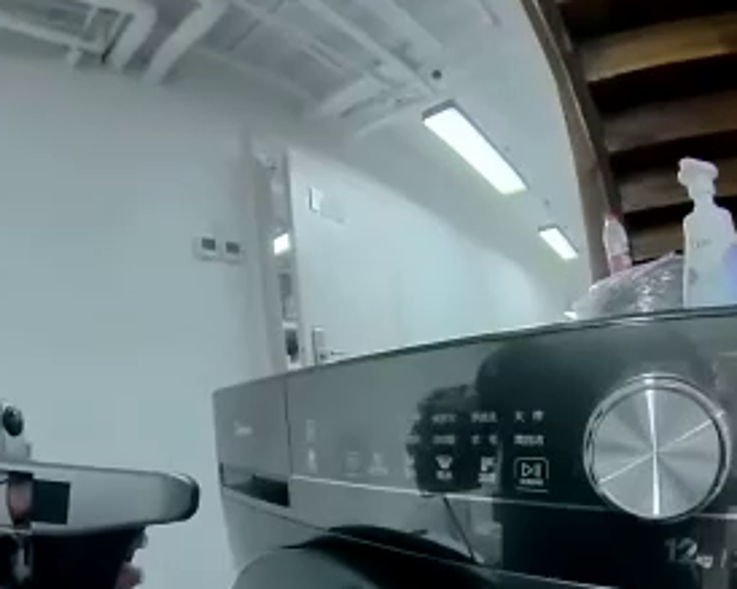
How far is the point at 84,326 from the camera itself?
49.10 inches

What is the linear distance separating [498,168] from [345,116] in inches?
40.48

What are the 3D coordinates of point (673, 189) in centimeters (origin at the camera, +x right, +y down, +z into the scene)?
(113.4, -48.1, 139.8)

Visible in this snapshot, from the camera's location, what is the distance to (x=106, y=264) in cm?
135.8

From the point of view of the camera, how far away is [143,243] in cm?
148.2

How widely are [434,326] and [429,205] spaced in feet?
2.984

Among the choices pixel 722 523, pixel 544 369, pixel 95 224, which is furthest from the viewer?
pixel 95 224

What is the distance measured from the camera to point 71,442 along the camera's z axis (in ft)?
3.607

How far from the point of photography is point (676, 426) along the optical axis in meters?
0.134

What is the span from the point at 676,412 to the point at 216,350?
5.378ft

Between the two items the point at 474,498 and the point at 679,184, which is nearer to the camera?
the point at 474,498

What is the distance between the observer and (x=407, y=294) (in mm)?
2643

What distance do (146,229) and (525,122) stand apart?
93.85 inches

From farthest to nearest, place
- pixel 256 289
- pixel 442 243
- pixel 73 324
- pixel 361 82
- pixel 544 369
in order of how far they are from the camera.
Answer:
pixel 442 243, pixel 361 82, pixel 256 289, pixel 73 324, pixel 544 369

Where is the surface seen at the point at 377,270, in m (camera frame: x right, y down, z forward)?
(0.053, -0.140, 2.411)

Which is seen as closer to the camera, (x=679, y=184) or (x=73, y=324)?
(x=73, y=324)

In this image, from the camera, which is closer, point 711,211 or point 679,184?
point 711,211

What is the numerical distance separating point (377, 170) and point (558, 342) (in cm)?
263.0

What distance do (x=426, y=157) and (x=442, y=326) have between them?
1.276 meters

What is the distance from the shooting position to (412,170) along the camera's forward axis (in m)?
3.005

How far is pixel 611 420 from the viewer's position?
0.152 m

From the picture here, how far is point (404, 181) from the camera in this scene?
9.526ft

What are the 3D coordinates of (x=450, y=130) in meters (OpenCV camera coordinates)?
(0.442, -0.940, 2.361)
